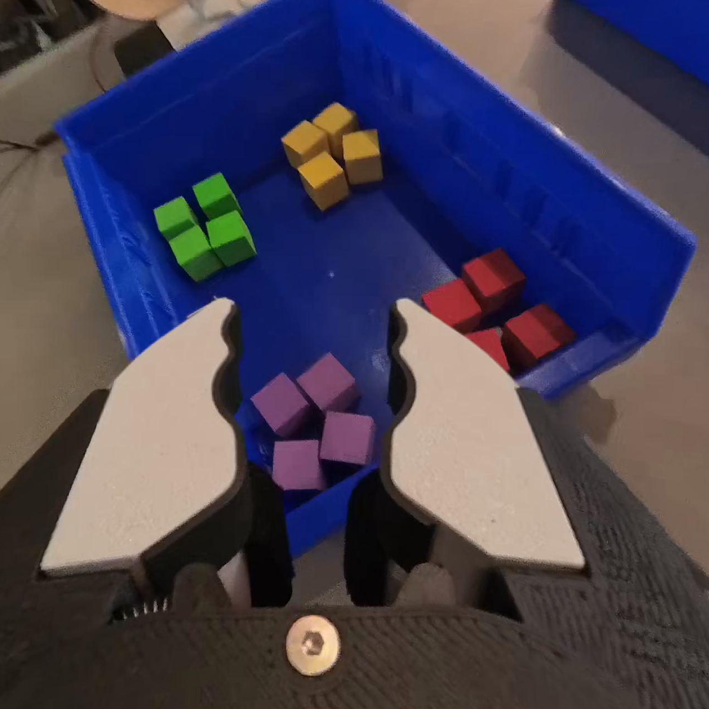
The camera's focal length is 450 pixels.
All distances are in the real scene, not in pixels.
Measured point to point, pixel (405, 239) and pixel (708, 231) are 0.176 m apart.
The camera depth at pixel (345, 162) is 0.314 m.
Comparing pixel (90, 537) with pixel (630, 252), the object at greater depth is pixel (630, 252).
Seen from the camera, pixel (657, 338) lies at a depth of 0.263 m.
